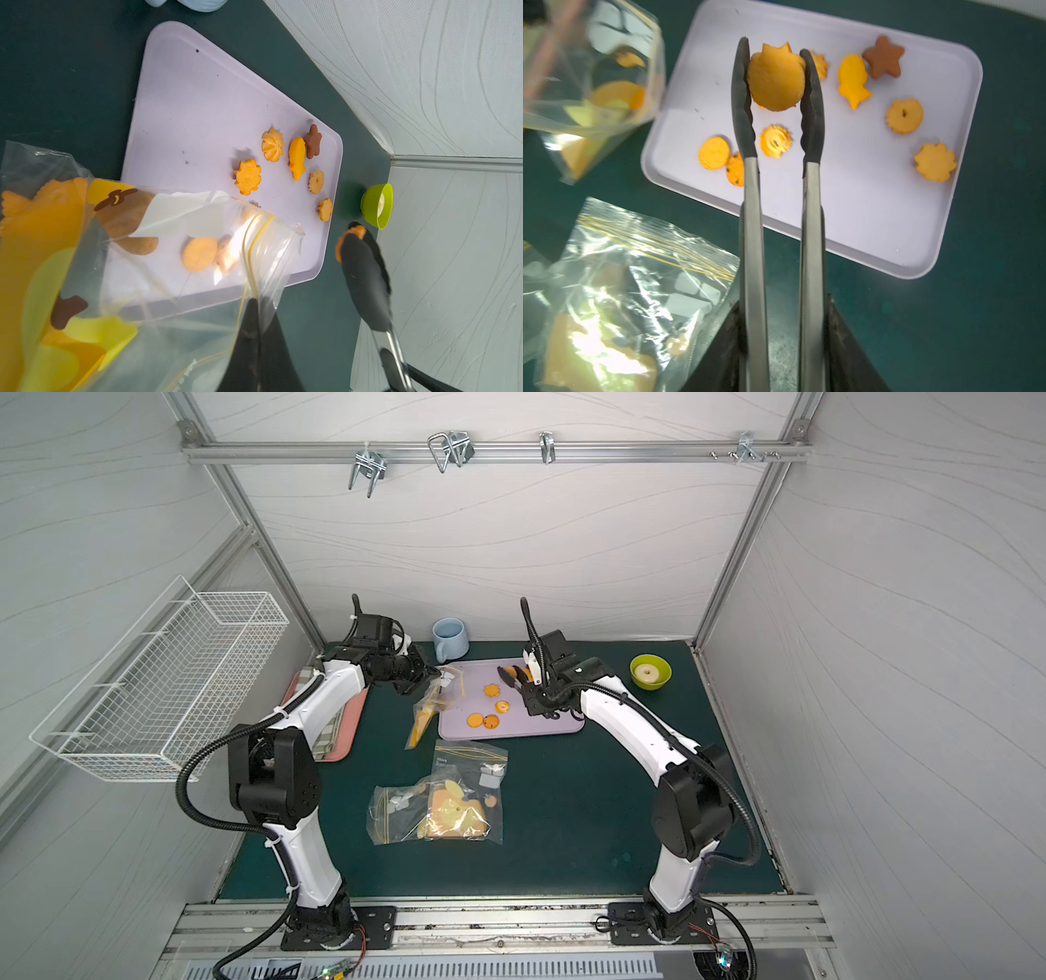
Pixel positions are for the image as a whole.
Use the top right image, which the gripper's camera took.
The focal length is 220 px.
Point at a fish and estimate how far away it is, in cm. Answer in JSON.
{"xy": [853, 79], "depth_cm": 27.1}
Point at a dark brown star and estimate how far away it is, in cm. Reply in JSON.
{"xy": [883, 56], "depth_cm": 27.0}
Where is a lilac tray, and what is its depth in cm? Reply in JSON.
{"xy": [883, 203], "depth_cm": 26.1}
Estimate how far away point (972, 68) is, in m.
0.267
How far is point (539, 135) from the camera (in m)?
0.338
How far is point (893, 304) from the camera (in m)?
0.247
